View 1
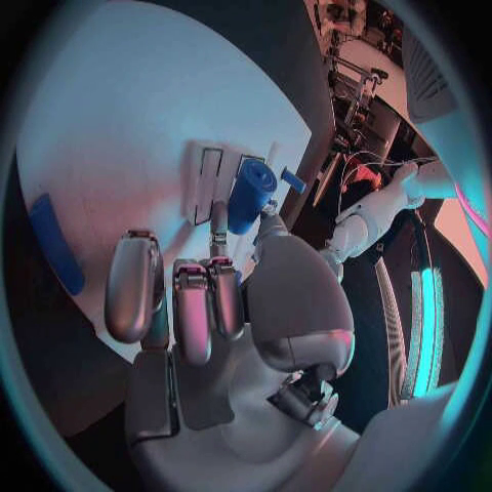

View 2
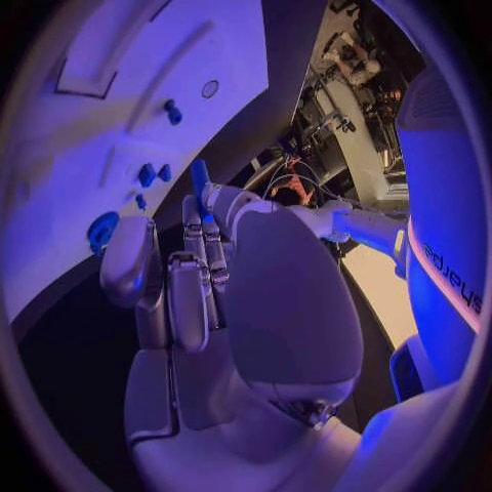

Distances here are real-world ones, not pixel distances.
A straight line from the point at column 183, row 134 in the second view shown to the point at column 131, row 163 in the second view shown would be 74 millimeters long.
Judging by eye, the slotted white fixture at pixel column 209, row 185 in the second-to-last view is 103 millimeters from the camera.
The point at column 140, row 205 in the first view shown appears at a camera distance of 77 millimeters.
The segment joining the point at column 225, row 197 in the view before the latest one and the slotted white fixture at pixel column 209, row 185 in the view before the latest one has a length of 23 millimeters.
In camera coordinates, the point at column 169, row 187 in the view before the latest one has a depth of 88 millimeters.
